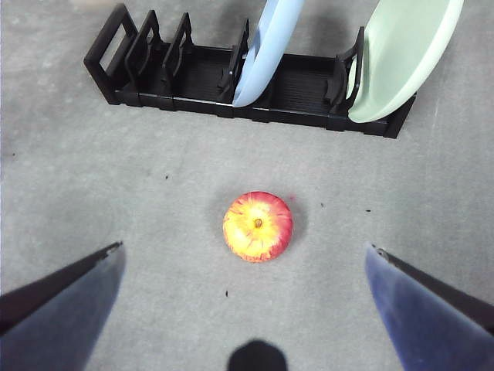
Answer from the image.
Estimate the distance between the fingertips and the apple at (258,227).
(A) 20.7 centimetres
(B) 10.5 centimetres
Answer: A
